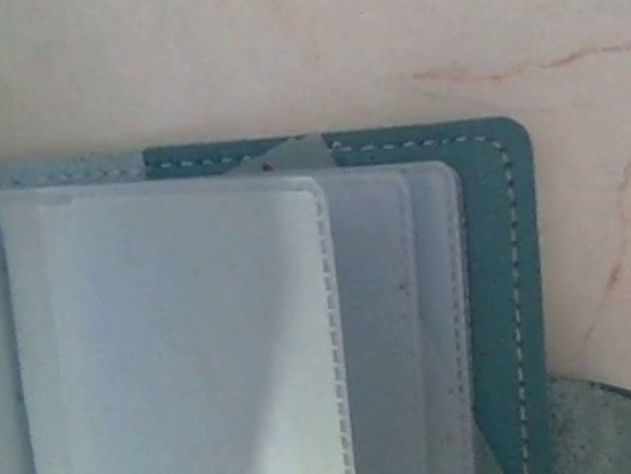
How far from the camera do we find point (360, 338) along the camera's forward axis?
0.361 feet

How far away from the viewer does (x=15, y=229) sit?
0.125 m

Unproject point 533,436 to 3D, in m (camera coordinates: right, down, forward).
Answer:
(0.035, 0.032, 0.122)

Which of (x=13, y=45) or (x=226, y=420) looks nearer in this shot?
(x=226, y=420)

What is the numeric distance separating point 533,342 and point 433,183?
1.17 inches

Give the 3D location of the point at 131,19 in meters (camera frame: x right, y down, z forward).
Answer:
(-0.028, -0.033, 0.128)

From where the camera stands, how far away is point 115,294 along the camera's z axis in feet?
0.375

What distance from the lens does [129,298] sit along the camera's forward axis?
113 mm

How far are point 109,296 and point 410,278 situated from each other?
0.043 metres

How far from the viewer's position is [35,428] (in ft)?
0.427

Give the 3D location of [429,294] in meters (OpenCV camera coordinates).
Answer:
(0.017, 0.009, 0.116)

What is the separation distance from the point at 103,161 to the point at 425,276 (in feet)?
0.178

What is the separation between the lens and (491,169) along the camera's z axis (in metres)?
0.120

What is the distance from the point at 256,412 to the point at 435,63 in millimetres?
59

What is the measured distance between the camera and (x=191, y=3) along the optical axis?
0.416 ft

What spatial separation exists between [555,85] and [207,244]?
0.058 metres

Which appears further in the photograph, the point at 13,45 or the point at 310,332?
the point at 13,45

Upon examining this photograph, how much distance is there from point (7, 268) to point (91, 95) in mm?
30

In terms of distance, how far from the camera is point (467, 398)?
0.393 ft

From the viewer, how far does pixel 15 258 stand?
126 millimetres
